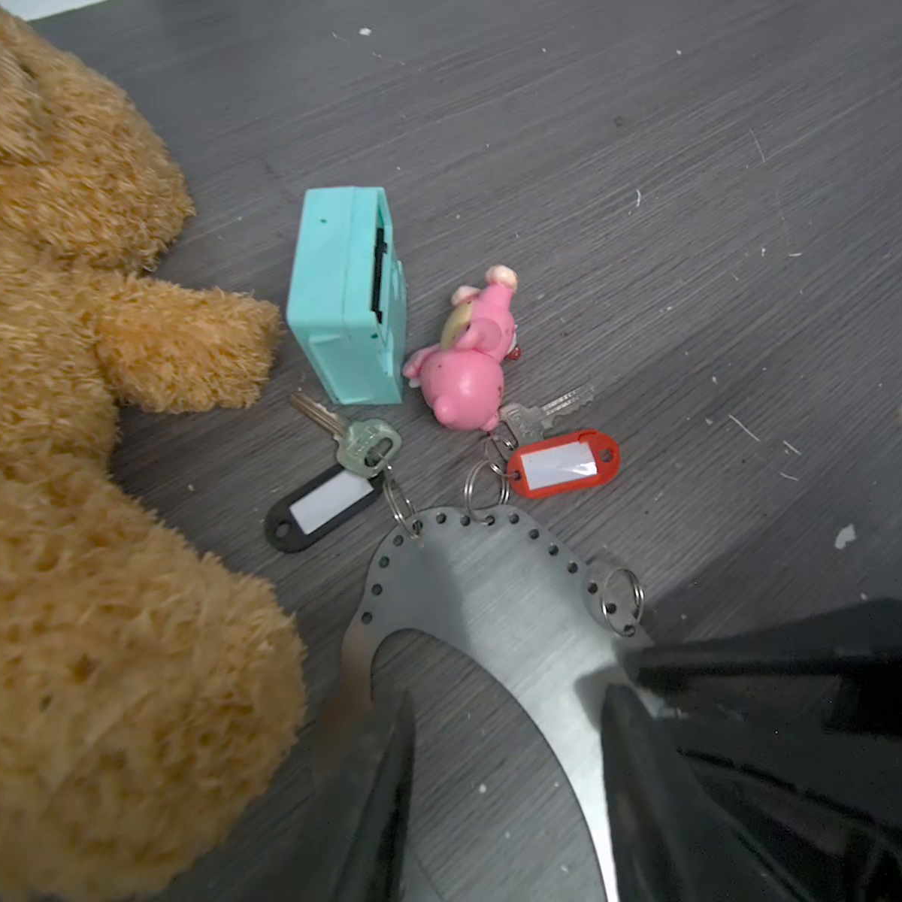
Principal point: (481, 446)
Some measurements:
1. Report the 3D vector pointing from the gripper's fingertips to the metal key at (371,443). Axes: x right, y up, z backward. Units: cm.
(-5.5, 4.6, -11.9)
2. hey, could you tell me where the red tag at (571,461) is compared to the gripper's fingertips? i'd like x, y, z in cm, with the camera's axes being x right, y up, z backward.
(3.0, 3.9, -11.6)
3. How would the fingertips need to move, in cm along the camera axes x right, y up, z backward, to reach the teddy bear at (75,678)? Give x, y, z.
(-8.3, 0.6, -0.4)
